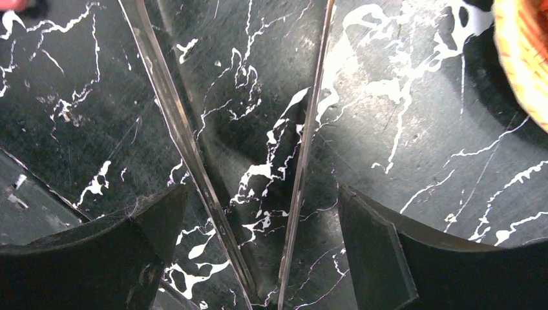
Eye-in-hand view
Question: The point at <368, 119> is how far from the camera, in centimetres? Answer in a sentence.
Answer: The point at <368, 119> sits 15.7 centimetres from the camera.

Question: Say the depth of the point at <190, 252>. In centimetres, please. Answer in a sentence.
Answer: The depth of the point at <190, 252> is 18.8 centimetres.

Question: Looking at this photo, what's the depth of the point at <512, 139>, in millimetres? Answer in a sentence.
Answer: From the viewpoint of this photo, the point at <512, 139> is 152 millimetres away.

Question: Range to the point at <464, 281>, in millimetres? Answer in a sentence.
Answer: The distance from the camera to the point at <464, 281> is 54 millimetres.

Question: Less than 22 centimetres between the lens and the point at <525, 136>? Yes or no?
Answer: yes

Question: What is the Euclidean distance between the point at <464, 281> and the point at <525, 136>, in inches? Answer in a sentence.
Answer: A string stretched from the point at <464, 281> to the point at <525, 136> would measure 5.7 inches.

